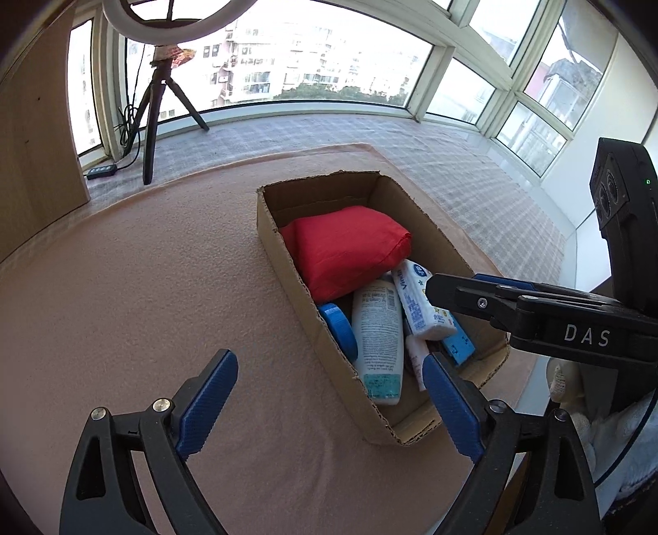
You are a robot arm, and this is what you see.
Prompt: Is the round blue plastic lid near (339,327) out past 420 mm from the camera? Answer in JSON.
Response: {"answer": false}

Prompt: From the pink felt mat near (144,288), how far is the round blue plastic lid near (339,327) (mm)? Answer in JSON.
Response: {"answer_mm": 199}

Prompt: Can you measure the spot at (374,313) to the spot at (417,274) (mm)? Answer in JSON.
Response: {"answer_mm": 54}

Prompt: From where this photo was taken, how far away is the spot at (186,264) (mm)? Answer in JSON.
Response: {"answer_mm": 233}

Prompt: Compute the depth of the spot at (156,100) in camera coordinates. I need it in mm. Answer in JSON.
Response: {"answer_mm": 228}

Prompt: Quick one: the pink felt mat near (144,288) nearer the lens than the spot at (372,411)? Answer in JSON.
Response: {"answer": false}

